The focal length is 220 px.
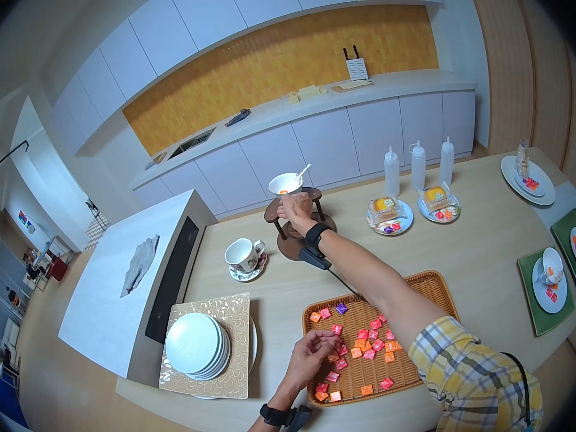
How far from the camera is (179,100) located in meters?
1.98

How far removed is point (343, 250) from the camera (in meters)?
0.36

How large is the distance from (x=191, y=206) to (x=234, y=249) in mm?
347

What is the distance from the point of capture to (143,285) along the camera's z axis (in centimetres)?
56.9

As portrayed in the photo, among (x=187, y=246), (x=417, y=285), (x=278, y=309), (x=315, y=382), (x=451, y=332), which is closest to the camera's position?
(x=451, y=332)

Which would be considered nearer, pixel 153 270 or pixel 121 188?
pixel 153 270

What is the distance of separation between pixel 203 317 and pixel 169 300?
202 millimetres

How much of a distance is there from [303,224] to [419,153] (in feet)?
1.51

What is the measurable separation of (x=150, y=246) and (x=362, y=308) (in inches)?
28.30

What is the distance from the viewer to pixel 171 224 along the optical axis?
0.77 m

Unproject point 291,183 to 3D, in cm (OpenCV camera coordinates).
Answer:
(1.1, -9.7, 66.0)

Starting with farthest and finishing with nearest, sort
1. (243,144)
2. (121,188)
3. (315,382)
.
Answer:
(121,188)
(243,144)
(315,382)

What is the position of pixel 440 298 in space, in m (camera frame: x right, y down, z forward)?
(0.366, 0.194, 0.409)

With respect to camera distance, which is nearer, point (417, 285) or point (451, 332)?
point (451, 332)

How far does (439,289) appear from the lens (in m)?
0.42

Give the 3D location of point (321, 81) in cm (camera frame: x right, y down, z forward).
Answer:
(34.5, -132.4, 188.3)

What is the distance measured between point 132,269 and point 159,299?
187 millimetres

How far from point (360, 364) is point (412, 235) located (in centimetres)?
38.8

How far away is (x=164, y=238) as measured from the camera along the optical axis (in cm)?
71.2

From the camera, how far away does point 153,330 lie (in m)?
0.50

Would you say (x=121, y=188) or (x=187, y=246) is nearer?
(x=187, y=246)

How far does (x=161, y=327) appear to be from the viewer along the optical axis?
0.53 metres

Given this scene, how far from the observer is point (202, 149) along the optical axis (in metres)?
1.85
